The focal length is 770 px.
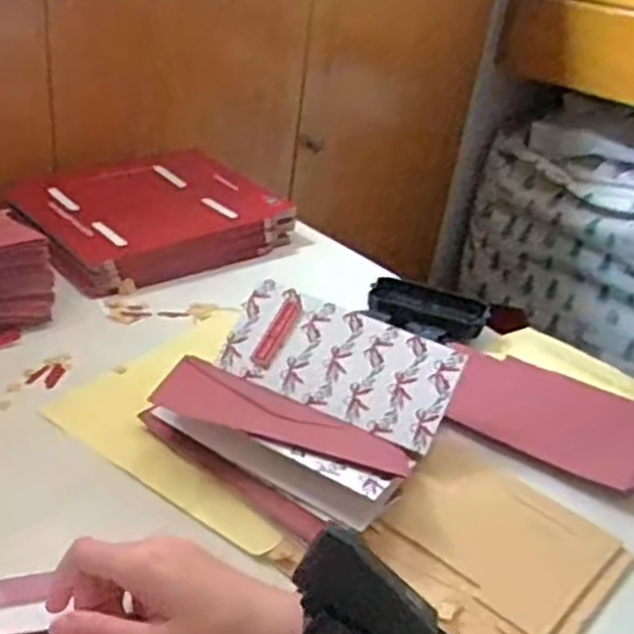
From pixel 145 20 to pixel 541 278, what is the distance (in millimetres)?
925

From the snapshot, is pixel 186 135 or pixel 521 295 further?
pixel 521 295

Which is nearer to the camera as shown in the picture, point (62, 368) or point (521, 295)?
point (62, 368)

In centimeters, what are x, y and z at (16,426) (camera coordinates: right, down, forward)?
(-22.2, 8.1, 54.3)

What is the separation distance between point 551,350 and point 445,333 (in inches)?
4.76

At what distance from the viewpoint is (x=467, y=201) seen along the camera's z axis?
1585 millimetres

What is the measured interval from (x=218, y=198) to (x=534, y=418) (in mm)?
427

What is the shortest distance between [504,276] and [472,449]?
1.036 metres

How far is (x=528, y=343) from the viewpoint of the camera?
0.767 meters

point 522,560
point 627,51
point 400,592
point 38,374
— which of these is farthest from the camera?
point 627,51

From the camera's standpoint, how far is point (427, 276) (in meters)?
1.651

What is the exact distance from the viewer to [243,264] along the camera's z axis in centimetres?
81.4

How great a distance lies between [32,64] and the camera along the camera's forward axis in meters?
0.836

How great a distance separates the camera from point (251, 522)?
1.612ft

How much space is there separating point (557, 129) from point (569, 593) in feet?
3.820

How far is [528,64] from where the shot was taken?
57.54 inches

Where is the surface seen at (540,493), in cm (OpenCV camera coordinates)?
(16.1, 12.9, 56.2)

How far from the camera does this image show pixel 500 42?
1.453 meters

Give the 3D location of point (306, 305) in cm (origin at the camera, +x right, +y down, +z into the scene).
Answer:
(-0.9, -0.7, 61.2)

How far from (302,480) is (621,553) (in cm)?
22.5

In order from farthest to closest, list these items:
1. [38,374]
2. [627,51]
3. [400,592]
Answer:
[627,51] → [38,374] → [400,592]

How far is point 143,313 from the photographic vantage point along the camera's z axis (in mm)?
703
